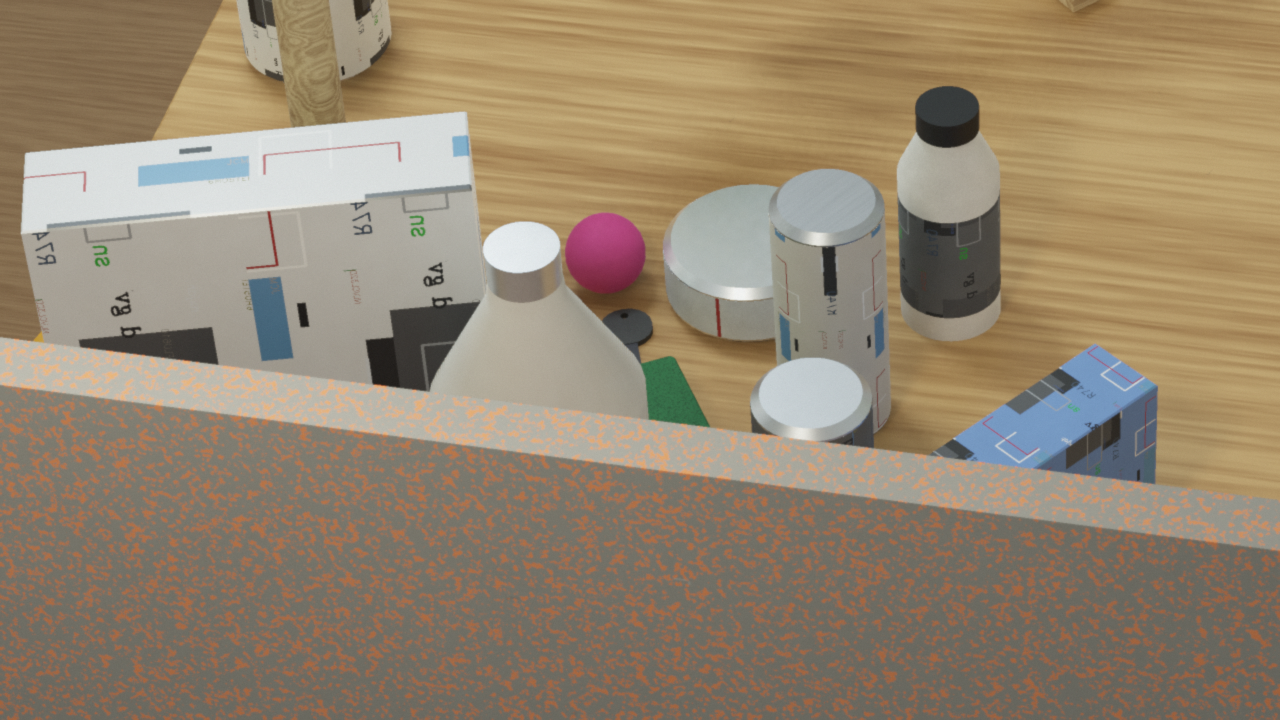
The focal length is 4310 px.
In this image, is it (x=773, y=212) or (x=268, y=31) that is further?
(x=268, y=31)

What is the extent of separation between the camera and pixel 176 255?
1748 millimetres

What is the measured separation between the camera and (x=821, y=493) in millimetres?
1235

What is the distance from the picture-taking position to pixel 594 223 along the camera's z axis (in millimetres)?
2107

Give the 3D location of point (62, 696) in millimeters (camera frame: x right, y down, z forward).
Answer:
(-185, 108, 1383)

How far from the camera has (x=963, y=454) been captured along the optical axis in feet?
6.237

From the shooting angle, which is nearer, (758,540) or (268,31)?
(758,540)

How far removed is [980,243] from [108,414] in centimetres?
83.1

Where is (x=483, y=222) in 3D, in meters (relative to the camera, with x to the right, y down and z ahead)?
(-0.079, -0.069, 2.174)

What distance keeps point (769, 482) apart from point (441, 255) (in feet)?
1.768

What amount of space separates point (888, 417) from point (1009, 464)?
0.515ft

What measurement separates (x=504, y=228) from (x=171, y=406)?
42.8cm

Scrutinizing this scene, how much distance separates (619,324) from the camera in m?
2.106

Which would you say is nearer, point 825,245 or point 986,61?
point 825,245

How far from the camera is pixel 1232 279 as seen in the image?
6.913ft

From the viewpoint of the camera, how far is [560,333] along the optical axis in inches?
66.70

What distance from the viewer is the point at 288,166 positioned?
175.4cm
